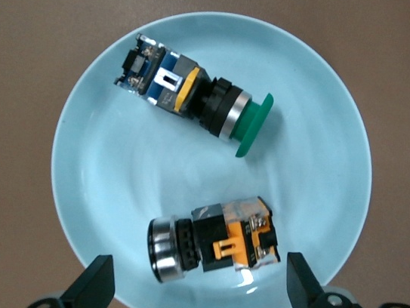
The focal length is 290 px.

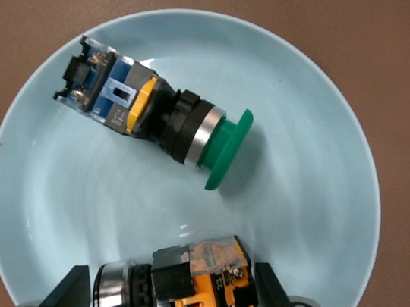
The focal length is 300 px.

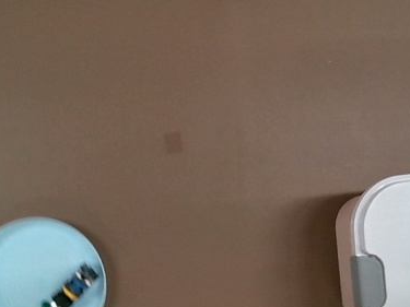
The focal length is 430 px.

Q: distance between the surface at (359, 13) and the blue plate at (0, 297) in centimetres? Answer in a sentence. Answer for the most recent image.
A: The 3D distance between the surface at (359, 13) and the blue plate at (0, 297) comes to 66.6cm.
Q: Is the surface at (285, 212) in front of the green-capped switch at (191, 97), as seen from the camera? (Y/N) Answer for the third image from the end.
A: N
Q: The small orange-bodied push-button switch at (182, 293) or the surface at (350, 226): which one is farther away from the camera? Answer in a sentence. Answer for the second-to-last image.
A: Out of the small orange-bodied push-button switch at (182, 293) and the surface at (350, 226), the one further from the camera is the surface at (350, 226).
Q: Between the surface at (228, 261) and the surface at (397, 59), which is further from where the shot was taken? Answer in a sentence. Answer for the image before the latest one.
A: Comparing the surface at (228, 261) and the surface at (397, 59), the more distant object is the surface at (397, 59).
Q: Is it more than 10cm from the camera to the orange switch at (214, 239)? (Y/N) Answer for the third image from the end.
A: Y
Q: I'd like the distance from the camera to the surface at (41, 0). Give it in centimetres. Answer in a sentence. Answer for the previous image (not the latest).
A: The depth of the surface at (41, 0) is 15.5cm.
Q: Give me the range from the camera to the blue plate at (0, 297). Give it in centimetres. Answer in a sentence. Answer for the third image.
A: The z-distance from the camera to the blue plate at (0, 297) is 58.3cm.
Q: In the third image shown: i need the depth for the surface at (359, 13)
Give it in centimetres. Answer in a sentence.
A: The z-distance from the camera to the surface at (359, 13) is 65.3cm.
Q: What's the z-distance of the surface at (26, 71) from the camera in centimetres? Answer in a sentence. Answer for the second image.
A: Relative to the camera, the surface at (26, 71) sits at a depth of 15.8cm.
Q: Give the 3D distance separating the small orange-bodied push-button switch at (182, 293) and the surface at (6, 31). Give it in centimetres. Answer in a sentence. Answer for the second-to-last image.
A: A straight line from the small orange-bodied push-button switch at (182, 293) to the surface at (6, 31) would be 16.5cm long.
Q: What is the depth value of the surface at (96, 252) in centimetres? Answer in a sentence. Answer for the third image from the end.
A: The surface at (96, 252) has a depth from the camera of 18.9cm.
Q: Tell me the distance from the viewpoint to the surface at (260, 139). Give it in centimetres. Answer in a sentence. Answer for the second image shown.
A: The camera sees the surface at (260, 139) at a depth of 14.6cm.
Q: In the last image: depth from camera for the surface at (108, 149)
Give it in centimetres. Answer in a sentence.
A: The scene depth at the surface at (108, 149) is 61.4cm.
